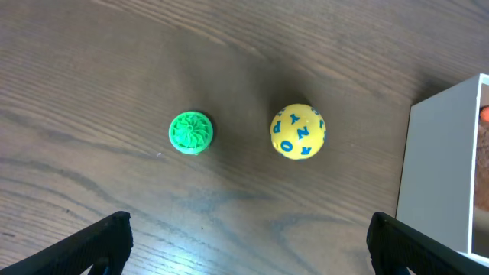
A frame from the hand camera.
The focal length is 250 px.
Describe the yellow ball's position with the gripper's fingertips as the reference point: three values x, y, z in centimeters, camera axes x forward, y left, z up.
[17.0, -5.6, 4.3]
Tell me the x, y and z of the green ridged toy as seen from the camera, in centimeters, with x forward, y left, z up.
[29.0, 6.4, 0.8]
